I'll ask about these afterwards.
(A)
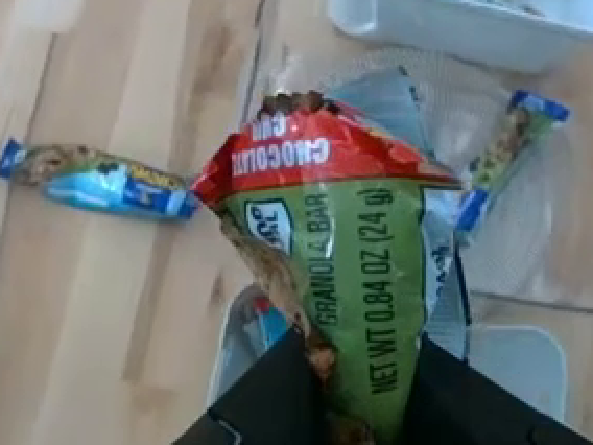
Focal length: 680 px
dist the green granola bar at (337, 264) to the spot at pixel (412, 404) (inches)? 0.8
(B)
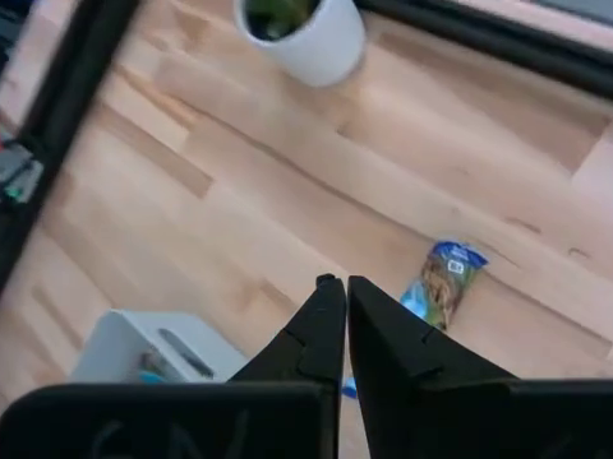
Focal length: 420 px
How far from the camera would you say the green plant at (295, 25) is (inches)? 11.0
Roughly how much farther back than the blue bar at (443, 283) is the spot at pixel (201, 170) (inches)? 4.9
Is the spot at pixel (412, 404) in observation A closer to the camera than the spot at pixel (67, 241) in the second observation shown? Yes.
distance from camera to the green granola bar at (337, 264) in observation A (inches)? 3.3
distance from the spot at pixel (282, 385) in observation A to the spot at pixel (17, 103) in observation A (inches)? 16.8
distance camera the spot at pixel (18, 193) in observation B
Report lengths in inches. 18.7
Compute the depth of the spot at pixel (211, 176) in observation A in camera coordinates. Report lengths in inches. 3.6
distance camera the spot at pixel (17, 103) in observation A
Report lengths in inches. 17.8
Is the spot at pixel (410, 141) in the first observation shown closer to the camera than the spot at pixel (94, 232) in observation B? Yes.
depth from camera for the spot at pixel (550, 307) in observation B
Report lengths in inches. 10.1
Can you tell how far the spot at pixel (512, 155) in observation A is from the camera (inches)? 17.5
